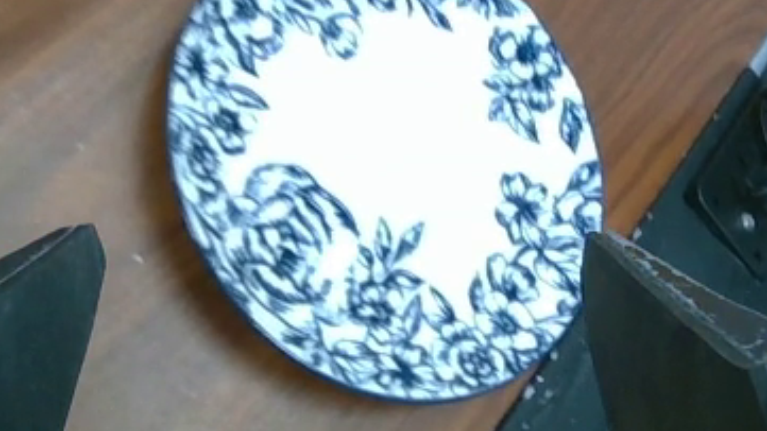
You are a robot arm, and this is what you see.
distance gripper fingertips→the blue floral plate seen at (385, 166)?
Answer: 0.219 m
